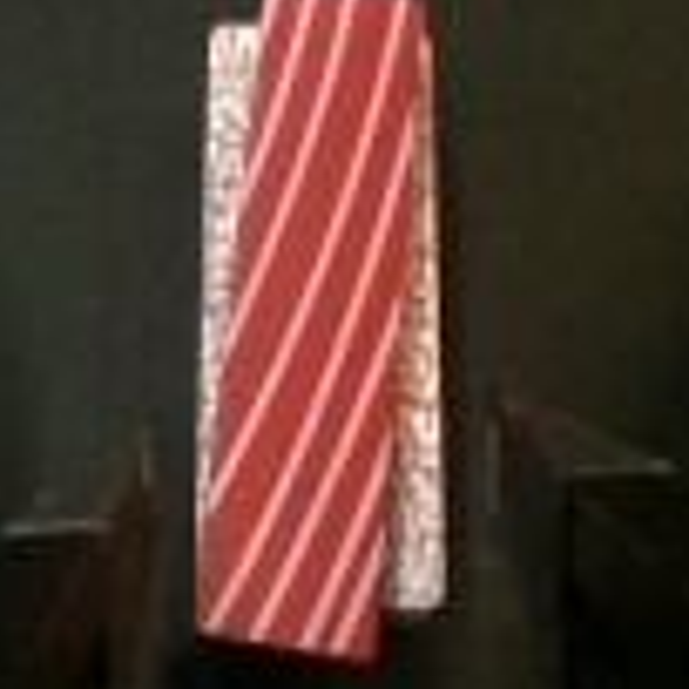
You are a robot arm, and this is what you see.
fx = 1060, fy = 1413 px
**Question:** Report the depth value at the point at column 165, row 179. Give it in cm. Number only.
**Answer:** 18.3

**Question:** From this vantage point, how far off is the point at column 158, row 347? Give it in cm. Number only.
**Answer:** 17.8

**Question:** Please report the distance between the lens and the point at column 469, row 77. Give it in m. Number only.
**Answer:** 0.188

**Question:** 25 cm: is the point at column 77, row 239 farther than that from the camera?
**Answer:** No.

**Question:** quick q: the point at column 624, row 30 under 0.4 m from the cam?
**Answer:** Yes.

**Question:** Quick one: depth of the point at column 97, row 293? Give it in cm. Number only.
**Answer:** 17.9

